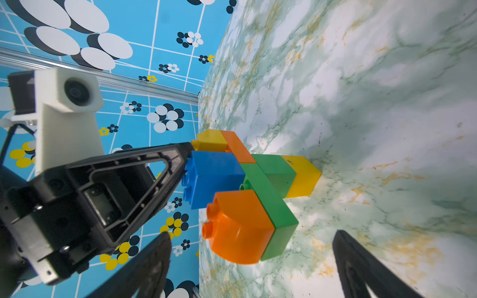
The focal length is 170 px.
lateral gap to the blue brick at (x=214, y=174) (inches): left by 1.0
gripper tip distance to the green brick at (x=257, y=182) (inches): 1.6
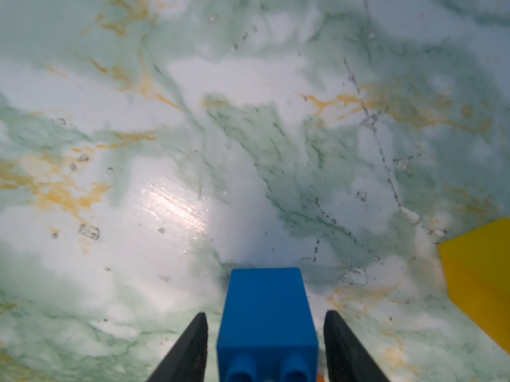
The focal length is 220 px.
lateral gap to the yellow brick at (x=506, y=265) (inches): right by 3.6
gripper tip distance to the blue brick at (x=266, y=346) (inches): 1.1
